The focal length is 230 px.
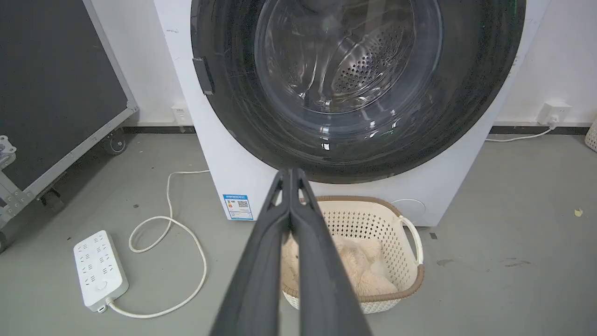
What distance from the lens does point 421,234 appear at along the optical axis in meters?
0.656

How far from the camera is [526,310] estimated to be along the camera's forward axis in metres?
0.483

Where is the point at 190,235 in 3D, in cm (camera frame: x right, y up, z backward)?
(-32.1, -22.3, -68.6)

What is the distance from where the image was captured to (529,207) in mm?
699

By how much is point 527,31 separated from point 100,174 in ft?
4.538

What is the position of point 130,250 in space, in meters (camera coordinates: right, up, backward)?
(-0.493, -0.263, -0.660)

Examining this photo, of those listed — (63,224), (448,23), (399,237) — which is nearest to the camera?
(448,23)

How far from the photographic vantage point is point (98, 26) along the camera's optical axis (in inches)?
33.36

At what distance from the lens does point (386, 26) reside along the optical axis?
0.379 metres

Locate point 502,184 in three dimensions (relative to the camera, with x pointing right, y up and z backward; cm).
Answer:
(72.8, -8.0, -78.4)

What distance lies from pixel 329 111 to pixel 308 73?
0.289ft

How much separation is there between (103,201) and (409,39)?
1081 millimetres

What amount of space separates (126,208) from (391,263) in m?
0.873

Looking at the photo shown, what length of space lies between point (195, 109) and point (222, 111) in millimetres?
76

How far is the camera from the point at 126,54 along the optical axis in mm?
942

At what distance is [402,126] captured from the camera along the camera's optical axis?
16.43 inches

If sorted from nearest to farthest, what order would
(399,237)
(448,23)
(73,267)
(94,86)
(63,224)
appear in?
(448,23) → (399,237) → (73,267) → (63,224) → (94,86)

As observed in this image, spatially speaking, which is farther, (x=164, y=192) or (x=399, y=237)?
(x=164, y=192)

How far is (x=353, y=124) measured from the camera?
1.583ft

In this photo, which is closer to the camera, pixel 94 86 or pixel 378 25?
pixel 378 25

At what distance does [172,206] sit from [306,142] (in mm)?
586

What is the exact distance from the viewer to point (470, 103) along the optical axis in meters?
0.362

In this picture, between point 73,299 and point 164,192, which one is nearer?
point 73,299
